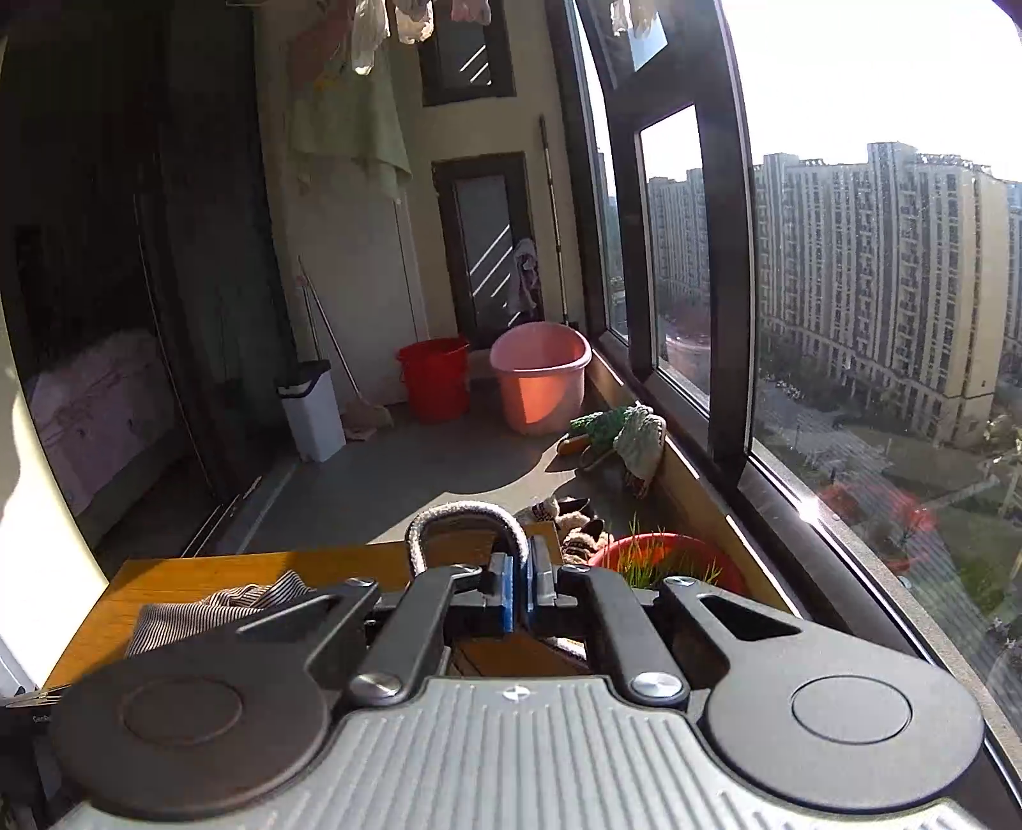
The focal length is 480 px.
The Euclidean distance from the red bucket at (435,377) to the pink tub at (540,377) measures 0.52 m.
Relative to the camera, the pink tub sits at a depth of 1.81 m.
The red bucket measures 0.29 m across.
